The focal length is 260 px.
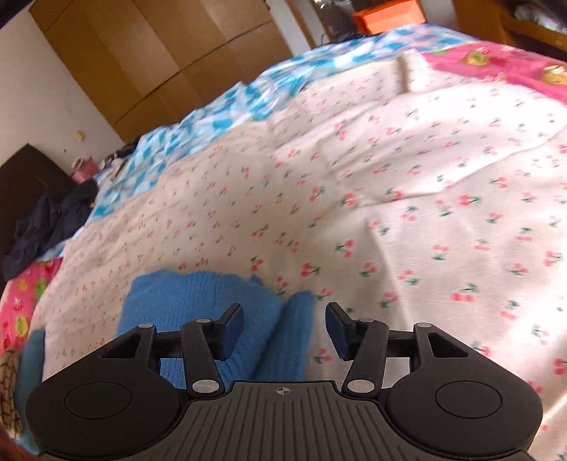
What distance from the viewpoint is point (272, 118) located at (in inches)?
19.69

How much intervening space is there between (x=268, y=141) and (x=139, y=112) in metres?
2.126

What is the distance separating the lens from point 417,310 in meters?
0.143

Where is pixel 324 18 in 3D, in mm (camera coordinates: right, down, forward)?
(629, -3513, 2952)

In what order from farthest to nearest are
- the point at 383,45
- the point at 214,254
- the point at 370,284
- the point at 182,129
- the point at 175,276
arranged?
the point at 182,129 → the point at 383,45 → the point at 214,254 → the point at 175,276 → the point at 370,284

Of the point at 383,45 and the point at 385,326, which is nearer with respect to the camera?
the point at 385,326

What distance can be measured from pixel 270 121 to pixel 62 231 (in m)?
0.830

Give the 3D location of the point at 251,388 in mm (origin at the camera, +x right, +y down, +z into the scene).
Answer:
(-8, 35, 57)

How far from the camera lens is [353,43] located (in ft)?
2.545

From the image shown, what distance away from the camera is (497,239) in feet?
0.478

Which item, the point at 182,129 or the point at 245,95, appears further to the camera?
the point at 182,129

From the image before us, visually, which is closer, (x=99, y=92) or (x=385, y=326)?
(x=385, y=326)

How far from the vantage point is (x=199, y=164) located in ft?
1.388

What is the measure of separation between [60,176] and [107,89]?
110.6 cm

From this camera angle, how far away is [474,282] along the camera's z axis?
13.8cm

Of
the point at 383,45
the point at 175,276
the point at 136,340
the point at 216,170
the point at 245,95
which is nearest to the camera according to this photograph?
the point at 136,340

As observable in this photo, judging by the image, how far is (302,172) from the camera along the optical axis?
274 millimetres

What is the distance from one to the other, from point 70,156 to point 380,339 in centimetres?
212.7

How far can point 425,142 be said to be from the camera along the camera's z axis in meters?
0.237

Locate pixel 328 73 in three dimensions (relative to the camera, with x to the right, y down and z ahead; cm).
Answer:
(9.7, -37.2, 48.4)

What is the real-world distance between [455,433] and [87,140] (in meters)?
2.391

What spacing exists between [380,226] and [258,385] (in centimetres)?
16.1

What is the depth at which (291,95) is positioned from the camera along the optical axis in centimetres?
51.9
